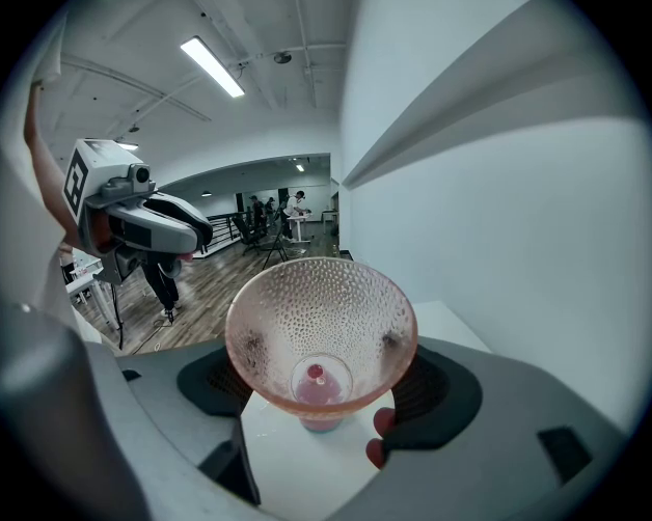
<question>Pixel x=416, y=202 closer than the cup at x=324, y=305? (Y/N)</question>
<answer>N</answer>
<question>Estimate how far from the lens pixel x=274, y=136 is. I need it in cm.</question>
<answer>271.0 centimeters</answer>
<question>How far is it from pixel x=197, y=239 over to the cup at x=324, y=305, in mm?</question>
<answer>126 millimeters</answer>
